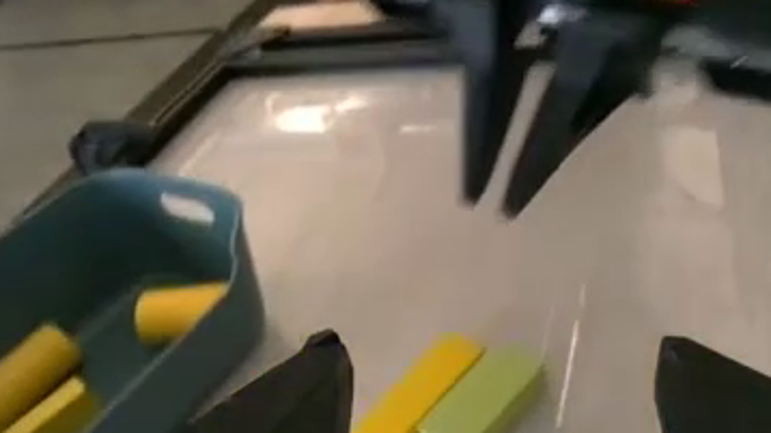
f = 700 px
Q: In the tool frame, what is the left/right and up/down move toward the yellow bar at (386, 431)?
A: left by 3.7 cm and down by 13.8 cm
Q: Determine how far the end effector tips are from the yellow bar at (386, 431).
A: 22.8 cm
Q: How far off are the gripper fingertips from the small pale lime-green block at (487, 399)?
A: 22.5 cm
